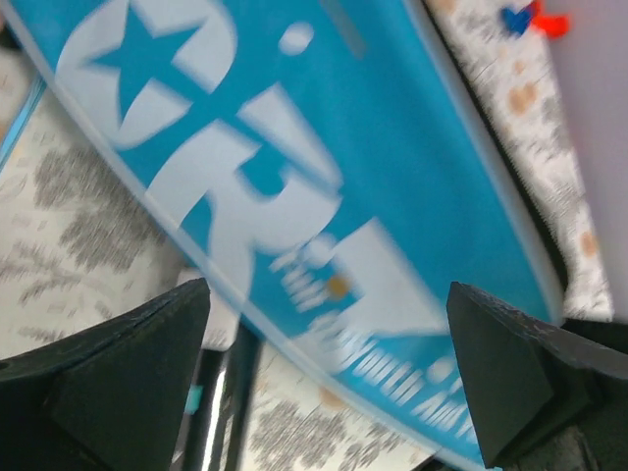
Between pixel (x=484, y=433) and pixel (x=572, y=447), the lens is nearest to pixel (x=572, y=447).
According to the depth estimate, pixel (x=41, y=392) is 7 cm from the camera.
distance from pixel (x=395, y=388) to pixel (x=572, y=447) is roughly 16 cm
